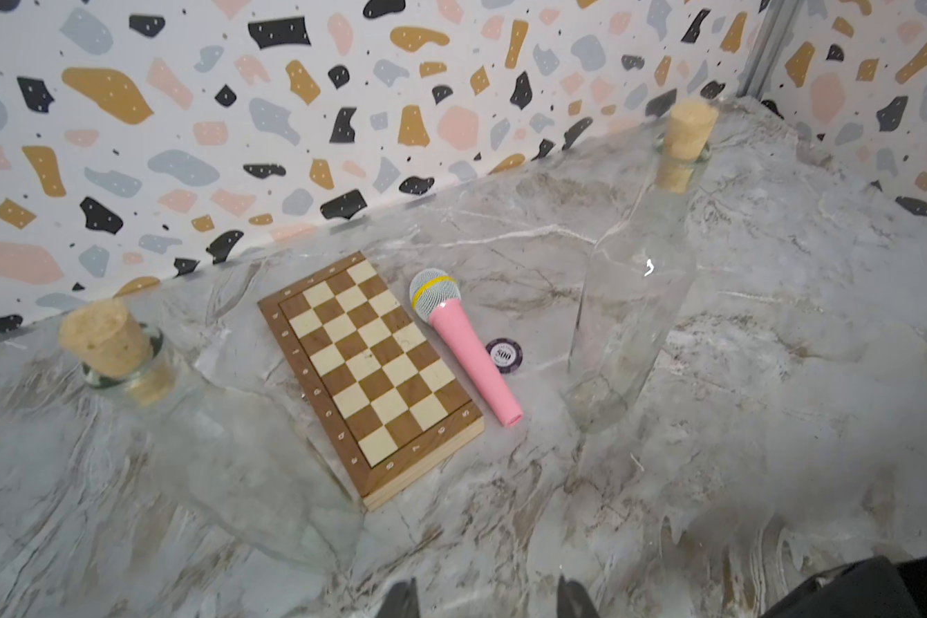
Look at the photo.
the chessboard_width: 117 mm.
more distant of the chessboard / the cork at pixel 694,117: The chessboard.
